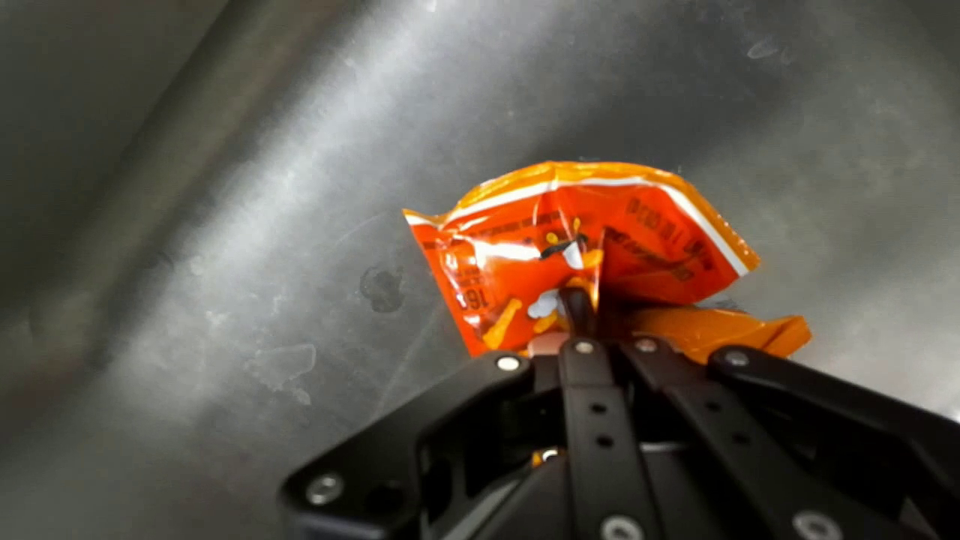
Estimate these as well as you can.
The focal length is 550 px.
the packet at pixel <561, 223> long side	81 mm.
the packet at pixel <561, 223> range from camera	149 mm.
the packet at pixel <561, 223> width estimate	39 mm.
